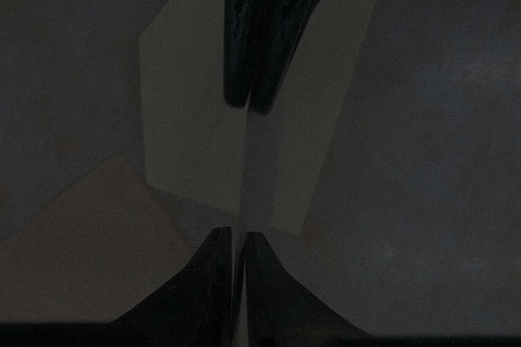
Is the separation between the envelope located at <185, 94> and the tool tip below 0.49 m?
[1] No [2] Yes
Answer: [2]
